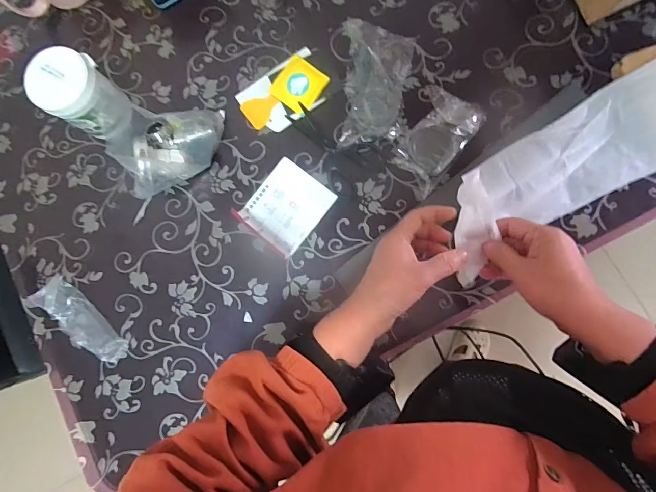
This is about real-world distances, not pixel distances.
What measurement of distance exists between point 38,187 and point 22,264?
0.117 meters

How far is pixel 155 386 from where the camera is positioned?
51.6 cm

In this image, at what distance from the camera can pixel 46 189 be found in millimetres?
573

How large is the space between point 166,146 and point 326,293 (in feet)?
0.981

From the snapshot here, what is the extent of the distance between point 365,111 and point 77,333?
19.52 inches

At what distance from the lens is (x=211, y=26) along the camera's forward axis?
22.77 inches

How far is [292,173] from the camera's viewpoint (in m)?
0.534

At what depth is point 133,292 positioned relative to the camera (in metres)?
0.538

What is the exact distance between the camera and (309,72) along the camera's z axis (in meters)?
0.531

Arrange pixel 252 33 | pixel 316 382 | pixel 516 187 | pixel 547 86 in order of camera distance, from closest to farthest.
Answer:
pixel 316 382, pixel 516 187, pixel 547 86, pixel 252 33

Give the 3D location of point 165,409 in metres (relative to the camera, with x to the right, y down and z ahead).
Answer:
(-0.218, 0.218, 0.510)

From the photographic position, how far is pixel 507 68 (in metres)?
0.520

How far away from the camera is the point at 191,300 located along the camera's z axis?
0.527 meters

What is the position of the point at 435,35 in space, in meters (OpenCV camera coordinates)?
(0.152, -0.297, 0.537)

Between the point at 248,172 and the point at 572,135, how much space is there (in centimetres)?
41.7

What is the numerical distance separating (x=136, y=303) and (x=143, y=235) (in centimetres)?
9.7

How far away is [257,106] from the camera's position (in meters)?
0.549

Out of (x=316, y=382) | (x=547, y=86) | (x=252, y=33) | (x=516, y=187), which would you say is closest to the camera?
(x=316, y=382)

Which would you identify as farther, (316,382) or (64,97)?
(64,97)

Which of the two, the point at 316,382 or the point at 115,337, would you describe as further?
the point at 115,337

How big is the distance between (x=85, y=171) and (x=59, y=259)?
0.445 feet

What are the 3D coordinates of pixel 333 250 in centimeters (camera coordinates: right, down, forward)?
(0.7, 0.6, 51.6)

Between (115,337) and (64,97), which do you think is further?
(115,337)
